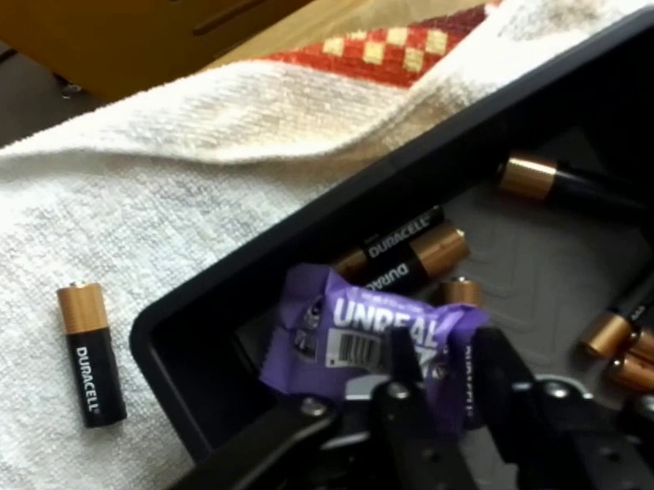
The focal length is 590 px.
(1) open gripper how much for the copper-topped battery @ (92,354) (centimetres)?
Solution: 1.3 cm
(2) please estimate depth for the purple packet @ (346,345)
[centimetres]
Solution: 16.6 cm
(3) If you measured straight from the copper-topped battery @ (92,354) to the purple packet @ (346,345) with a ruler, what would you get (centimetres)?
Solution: 8.8 cm
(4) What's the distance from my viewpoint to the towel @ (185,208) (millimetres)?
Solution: 203 mm
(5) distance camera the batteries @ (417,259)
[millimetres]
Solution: 187 mm
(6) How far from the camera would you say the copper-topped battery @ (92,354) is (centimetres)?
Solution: 19.5 cm
